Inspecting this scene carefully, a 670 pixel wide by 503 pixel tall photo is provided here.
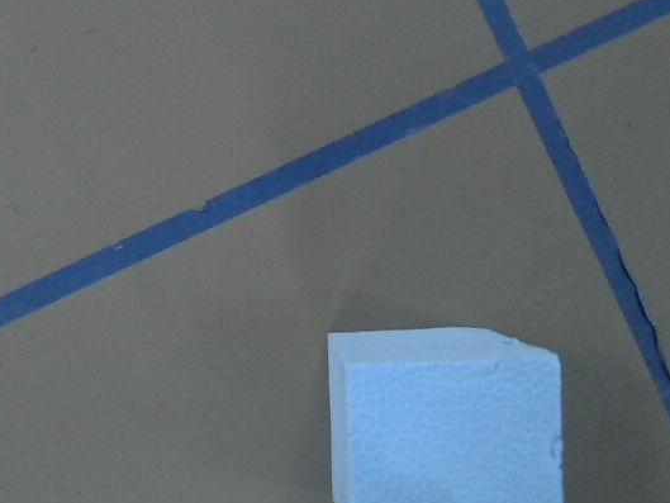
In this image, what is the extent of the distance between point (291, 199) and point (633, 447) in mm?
168

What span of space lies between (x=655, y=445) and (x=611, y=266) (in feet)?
0.243

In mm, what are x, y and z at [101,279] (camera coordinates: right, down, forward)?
(-88, 11, 219)

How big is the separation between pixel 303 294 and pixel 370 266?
28 millimetres

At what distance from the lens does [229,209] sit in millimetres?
223

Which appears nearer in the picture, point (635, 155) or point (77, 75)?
point (77, 75)

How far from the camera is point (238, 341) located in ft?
0.737

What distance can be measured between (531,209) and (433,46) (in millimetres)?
75

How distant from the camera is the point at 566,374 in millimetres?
237

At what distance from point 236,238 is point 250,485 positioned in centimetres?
9.5

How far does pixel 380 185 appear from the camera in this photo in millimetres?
228

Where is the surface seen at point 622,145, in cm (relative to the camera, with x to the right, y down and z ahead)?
(11.4, -4.2, 23.7)

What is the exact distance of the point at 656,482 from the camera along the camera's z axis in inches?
9.48

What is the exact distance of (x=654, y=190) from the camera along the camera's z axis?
0.239m

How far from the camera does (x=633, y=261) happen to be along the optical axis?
0.783 ft

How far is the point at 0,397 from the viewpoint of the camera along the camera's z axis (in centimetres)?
21.6

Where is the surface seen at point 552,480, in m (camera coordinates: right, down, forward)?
(0.061, 0.064, 0.169)

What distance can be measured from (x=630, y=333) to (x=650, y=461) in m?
0.052

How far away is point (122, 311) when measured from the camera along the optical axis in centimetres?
22.0
